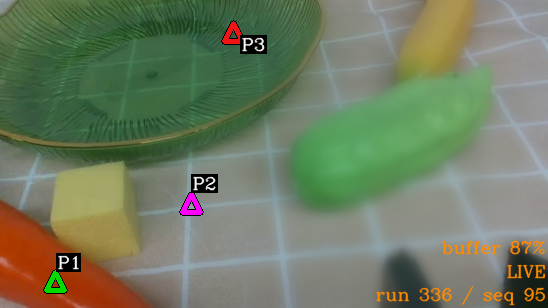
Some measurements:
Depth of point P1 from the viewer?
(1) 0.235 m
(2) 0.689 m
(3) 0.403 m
(1)
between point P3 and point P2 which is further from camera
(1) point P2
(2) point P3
(2)
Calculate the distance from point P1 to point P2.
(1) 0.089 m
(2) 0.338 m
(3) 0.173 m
(1)
